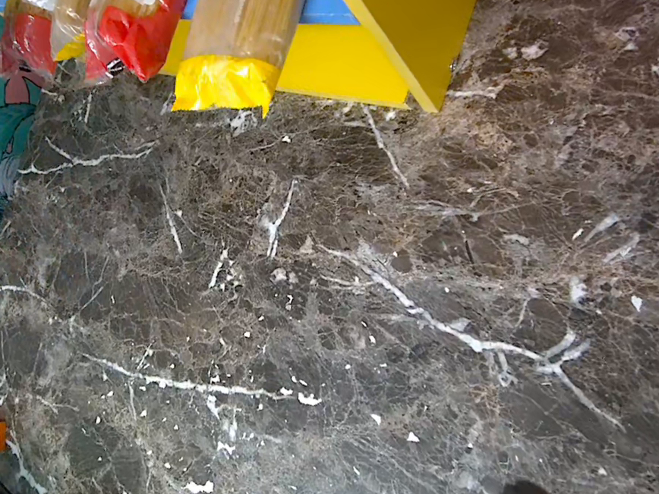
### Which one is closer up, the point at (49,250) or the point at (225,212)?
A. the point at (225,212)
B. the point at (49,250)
A

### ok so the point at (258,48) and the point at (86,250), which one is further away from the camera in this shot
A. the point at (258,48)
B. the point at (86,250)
B

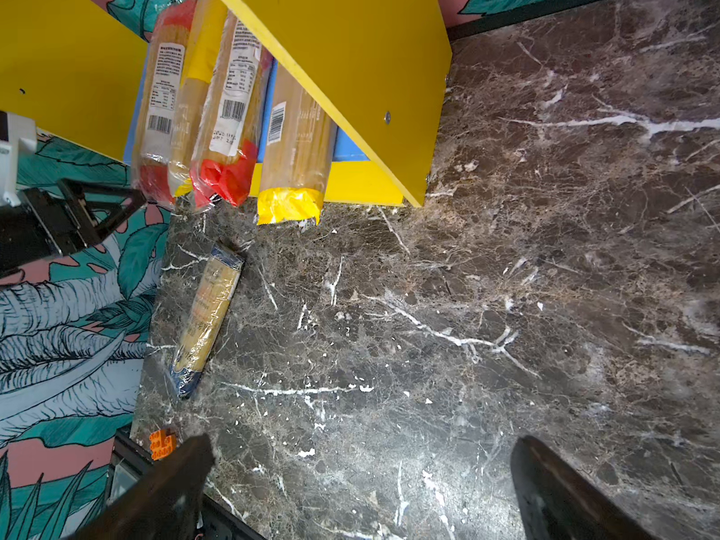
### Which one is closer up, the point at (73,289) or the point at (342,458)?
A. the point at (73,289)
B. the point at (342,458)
B

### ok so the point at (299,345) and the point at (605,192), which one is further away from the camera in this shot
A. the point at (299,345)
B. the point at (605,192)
A

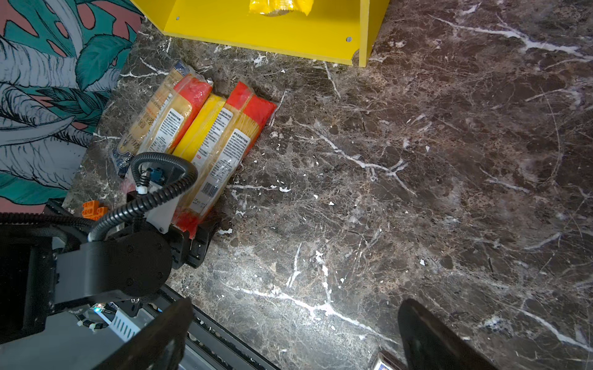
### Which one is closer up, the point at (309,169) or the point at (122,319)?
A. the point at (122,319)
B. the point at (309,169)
B

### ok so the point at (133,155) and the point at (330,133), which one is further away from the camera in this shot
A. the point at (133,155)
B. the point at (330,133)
A

